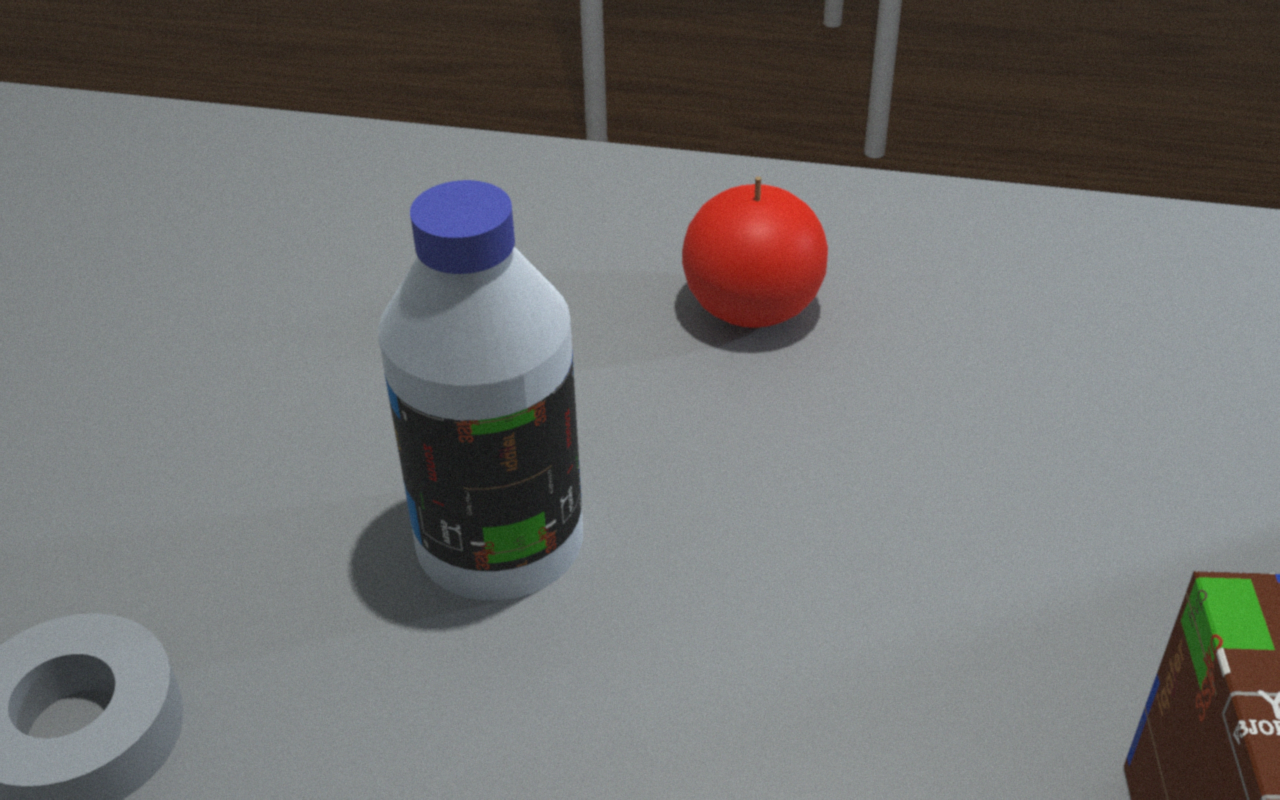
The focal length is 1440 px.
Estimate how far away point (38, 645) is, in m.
0.46
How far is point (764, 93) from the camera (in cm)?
209.8
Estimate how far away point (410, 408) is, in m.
0.45
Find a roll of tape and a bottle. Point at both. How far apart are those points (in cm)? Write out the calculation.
Roll of tape: pixel (113, 737), depth ≈ 43.3 cm
Bottle: pixel (483, 401), depth ≈ 43.5 cm
Gap in the image plane ≈ 15.0 cm
Depth gap = 43.5 - 43.3 = 0.2 cm
Straight-line distance = sqrt(gap in the image plane^2 + depth gap^2) = sqrt(15.0^2 + 0.2^2) = 15.0 cm
